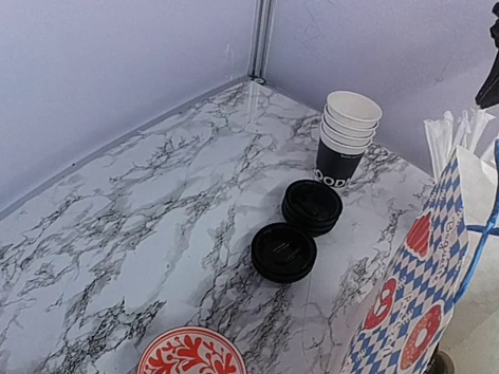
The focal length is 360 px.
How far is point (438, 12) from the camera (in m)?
0.536
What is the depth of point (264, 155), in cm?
65.9
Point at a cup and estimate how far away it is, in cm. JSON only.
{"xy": [338, 161], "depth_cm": 55.3}
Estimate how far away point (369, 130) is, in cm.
50.2
